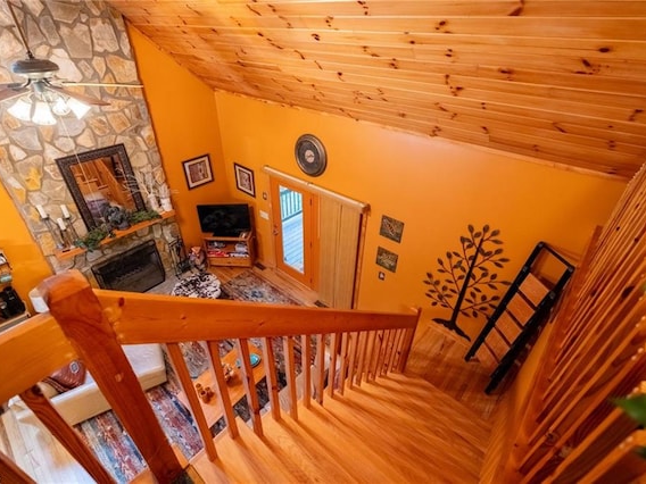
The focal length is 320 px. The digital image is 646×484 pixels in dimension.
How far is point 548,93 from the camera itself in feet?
5.84

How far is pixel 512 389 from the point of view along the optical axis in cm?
289

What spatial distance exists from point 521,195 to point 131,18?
14.7 feet

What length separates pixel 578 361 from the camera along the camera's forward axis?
97cm

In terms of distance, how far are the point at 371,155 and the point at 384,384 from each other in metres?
2.28

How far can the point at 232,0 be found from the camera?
2.10 m

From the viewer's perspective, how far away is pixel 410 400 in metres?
2.57

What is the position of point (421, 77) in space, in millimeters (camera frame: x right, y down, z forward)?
(642, -1077, 2117)

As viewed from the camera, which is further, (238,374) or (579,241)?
(238,374)

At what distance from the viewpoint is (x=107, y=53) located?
364cm

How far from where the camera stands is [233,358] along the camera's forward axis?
12.1ft

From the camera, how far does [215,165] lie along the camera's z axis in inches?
207

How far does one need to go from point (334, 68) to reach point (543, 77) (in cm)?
141

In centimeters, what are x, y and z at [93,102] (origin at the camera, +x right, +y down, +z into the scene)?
(-152, -92, 209)

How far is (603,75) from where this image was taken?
150 cm

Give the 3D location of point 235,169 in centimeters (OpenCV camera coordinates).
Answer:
(-144, -119, 527)

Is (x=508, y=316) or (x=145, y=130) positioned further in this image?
(x=145, y=130)

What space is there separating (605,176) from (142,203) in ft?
17.0

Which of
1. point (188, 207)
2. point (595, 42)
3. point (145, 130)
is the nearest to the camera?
point (595, 42)

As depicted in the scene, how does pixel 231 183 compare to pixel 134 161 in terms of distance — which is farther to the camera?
pixel 231 183

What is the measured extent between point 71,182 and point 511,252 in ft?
16.2

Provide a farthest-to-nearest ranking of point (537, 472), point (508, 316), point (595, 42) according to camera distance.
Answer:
point (508, 316) > point (595, 42) > point (537, 472)

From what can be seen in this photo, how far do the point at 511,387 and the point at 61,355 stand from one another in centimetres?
346
